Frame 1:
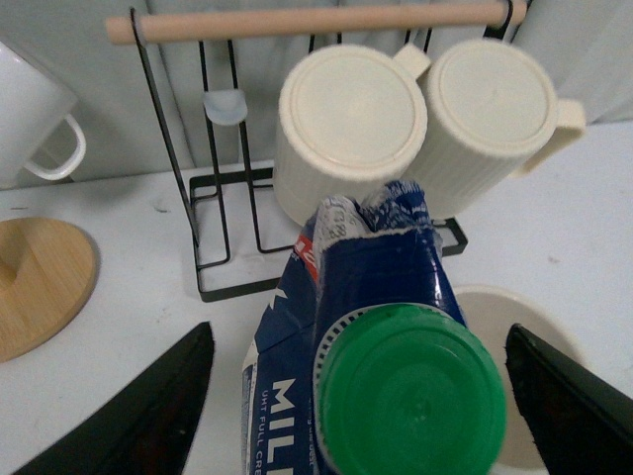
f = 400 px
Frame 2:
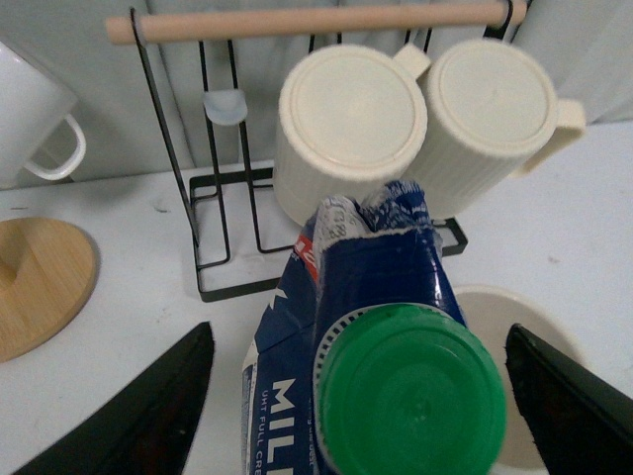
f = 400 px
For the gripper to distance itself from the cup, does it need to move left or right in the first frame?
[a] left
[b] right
[a] left
